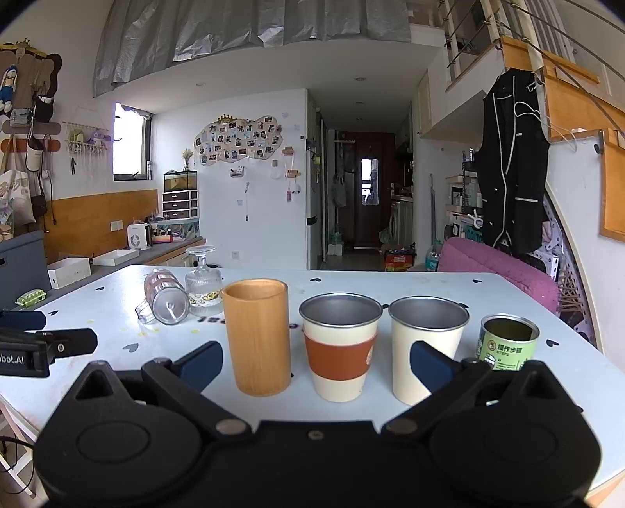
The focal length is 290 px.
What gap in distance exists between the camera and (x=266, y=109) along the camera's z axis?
94.59 inches

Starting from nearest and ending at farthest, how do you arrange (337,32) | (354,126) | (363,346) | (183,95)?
(363,346), (337,32), (183,95), (354,126)

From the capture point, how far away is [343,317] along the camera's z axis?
0.307 meters

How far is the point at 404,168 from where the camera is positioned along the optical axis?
4.229 metres

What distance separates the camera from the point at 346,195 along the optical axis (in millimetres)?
4429

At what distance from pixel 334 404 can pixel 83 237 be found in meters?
2.417

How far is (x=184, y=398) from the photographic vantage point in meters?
0.064

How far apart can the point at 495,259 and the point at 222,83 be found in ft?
7.859

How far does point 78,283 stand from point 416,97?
295.9cm

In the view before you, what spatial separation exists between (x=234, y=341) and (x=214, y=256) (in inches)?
107.53

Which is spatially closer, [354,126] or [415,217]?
[415,217]

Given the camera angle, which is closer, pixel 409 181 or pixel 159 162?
pixel 159 162

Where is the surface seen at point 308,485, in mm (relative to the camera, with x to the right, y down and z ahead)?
(-2, 38, 41)

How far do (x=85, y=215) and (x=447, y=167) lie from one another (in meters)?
3.063

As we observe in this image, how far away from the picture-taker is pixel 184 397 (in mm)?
64

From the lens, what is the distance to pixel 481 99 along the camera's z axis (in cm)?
106.2

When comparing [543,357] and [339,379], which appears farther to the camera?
[543,357]

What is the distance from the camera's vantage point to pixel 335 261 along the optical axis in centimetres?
386.0

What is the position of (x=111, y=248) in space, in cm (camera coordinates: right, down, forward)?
(-182.1, -19.9, 208.5)

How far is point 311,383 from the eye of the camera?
32.4 cm

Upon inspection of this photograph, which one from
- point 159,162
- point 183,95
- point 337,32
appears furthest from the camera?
point 159,162

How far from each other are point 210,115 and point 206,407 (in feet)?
9.996

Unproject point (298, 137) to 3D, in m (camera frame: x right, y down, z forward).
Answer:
(-0.184, -1.211, 2.452)
